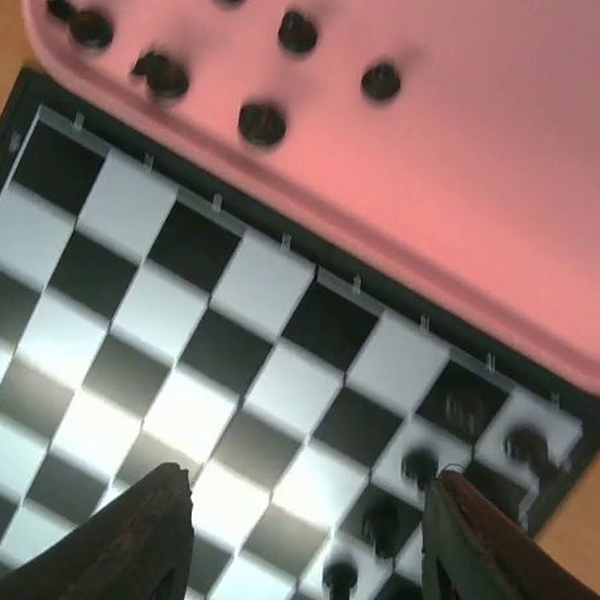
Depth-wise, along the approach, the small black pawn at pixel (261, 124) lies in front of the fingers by 0.143 m.
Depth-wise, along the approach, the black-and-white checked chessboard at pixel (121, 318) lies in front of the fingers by 0.120 m.
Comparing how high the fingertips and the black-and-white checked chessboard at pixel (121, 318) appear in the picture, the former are lower.
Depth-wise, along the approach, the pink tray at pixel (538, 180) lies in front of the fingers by 0.142 m.
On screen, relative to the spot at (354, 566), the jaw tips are higher.
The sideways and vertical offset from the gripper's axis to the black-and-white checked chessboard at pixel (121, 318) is 0.081 m to the left and 0.023 m down.
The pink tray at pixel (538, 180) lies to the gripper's right.
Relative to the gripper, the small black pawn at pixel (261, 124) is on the left.
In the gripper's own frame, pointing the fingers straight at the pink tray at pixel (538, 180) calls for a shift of 0.091 m to the right and 0.030 m up.
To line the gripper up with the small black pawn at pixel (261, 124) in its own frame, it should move 0.022 m to the left and 0.052 m up.
